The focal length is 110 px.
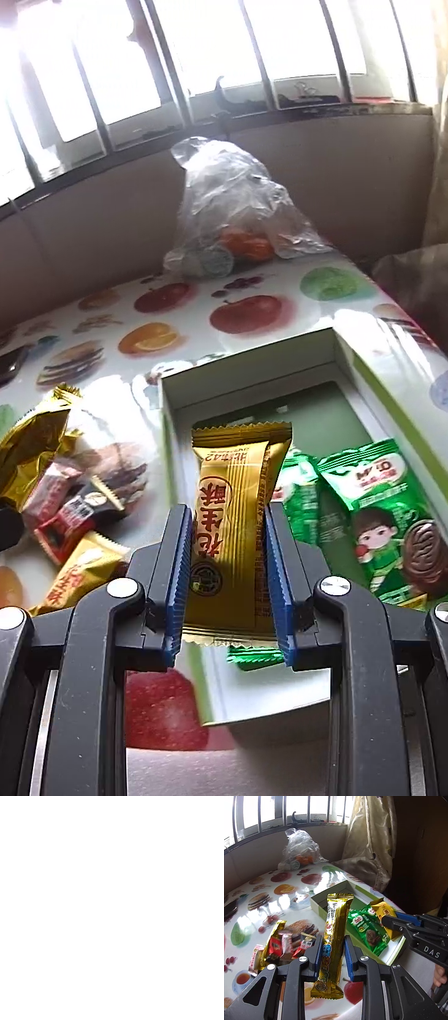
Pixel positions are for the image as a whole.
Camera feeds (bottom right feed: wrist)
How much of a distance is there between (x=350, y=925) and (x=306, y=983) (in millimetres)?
168

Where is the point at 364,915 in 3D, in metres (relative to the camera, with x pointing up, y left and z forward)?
(-0.019, -0.073, 0.267)

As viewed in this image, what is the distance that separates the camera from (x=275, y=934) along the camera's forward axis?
0.666 feet

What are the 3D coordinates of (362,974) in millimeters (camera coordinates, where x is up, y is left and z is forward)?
(-48, -20, 64)

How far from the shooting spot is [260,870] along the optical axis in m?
0.43

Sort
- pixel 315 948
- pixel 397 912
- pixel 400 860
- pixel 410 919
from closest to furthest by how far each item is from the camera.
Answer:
pixel 315 948 < pixel 410 919 < pixel 397 912 < pixel 400 860

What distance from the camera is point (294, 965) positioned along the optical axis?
6.7 centimetres

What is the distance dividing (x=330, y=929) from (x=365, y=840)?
2.496 ft

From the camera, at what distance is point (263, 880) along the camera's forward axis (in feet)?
1.28

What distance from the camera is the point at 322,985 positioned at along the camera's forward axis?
0.08m

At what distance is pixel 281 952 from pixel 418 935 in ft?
0.76

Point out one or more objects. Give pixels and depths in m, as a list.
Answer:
- long bar (335,932): 0.111 m

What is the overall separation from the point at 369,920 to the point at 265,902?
32.7 centimetres

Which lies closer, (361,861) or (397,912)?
(397,912)

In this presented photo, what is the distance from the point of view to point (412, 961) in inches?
7.49

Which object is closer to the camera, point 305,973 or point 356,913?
point 305,973

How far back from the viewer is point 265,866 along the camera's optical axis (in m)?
0.44

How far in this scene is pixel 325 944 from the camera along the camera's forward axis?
0.10 meters
